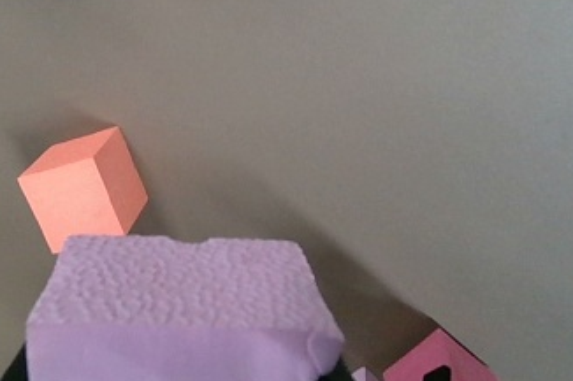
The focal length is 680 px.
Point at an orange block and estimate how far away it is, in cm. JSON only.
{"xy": [83, 185], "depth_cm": 46.0}
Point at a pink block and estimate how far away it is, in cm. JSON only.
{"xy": [171, 362], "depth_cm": 12.4}
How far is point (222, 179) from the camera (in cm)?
50.7
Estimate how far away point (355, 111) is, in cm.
47.3
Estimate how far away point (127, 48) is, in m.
0.487
